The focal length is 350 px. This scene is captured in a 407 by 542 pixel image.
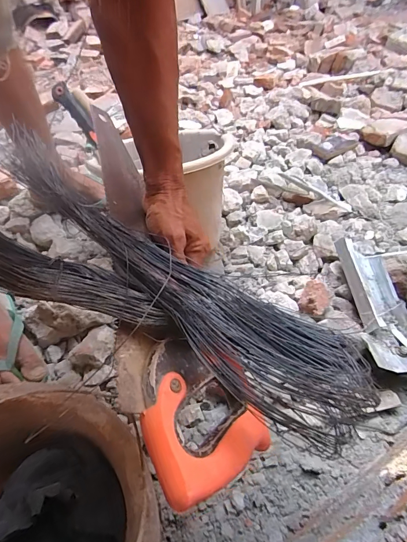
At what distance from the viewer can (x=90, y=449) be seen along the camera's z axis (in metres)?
0.364

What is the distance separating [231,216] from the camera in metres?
0.835

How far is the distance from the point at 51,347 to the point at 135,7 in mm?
492

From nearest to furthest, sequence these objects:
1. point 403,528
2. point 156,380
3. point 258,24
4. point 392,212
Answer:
point 403,528 < point 156,380 < point 392,212 < point 258,24

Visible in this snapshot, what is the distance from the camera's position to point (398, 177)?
94.3cm

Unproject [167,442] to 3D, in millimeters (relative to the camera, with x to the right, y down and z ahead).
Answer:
(-24, 114, 232)

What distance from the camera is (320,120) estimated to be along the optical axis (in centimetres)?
112.6

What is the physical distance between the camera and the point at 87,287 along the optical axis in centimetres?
26.0

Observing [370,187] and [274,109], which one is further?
[274,109]

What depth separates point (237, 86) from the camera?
54.56 inches

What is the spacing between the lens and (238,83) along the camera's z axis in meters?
1.408

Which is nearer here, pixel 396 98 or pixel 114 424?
pixel 114 424

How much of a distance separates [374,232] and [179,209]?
611 mm

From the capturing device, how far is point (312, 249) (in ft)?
2.483

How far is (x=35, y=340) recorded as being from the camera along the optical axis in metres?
0.577

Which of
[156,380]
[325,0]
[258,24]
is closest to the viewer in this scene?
[156,380]

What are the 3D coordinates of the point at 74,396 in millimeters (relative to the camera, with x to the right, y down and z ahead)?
(-130, 127, 347)

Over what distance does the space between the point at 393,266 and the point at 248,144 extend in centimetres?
54.6

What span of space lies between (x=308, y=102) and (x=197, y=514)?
3.961 feet

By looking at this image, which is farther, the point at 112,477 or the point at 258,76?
the point at 258,76

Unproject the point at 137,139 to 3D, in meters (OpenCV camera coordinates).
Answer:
(-0.070, -0.140, 0.363)

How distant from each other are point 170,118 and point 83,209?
4.95 inches

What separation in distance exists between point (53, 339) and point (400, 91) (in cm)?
131.6
